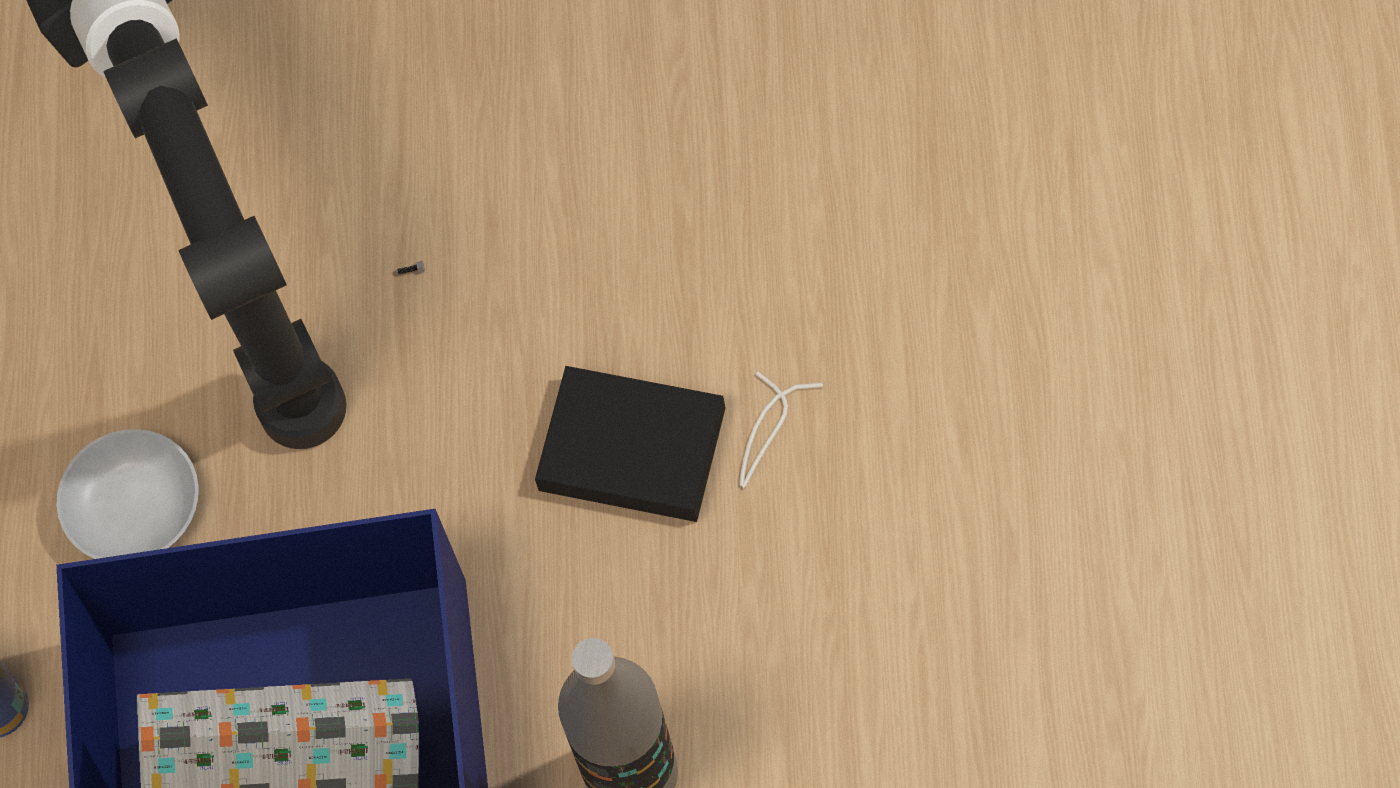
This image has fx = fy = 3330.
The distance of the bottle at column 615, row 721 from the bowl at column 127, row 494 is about 1.8 ft.
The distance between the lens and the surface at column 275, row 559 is 8.7 ft.
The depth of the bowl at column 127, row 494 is 9.2 ft.
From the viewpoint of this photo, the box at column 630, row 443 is 9.0 ft away.
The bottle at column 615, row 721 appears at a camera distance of 8.1 ft.
